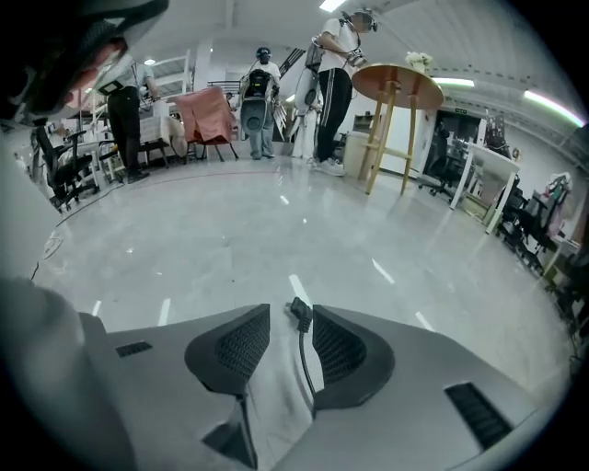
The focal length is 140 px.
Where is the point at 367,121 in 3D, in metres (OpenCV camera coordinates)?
(1.796, -2.700, 2.507)

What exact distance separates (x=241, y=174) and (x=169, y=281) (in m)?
0.826

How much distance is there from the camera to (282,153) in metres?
2.847

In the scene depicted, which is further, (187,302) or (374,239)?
(374,239)

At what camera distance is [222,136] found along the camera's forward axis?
1.353 m

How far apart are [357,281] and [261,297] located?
0.166 meters

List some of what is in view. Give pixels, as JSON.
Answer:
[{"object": "black cable", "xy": [301, 347]}, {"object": "round wooden table", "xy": [397, 85]}]

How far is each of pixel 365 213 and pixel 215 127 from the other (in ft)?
5.822

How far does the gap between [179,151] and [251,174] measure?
176.3cm

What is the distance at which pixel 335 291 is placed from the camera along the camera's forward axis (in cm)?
21.1

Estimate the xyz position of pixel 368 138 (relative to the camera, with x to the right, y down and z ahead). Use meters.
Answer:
(0.610, -0.774, 0.891)

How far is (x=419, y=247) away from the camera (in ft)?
1.090

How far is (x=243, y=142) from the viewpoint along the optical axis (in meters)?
2.223

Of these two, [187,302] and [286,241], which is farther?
[286,241]

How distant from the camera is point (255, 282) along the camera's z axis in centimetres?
21.1

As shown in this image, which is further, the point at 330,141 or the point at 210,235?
the point at 330,141

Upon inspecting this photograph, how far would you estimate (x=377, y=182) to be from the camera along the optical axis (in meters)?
1.165

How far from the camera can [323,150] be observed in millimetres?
1104
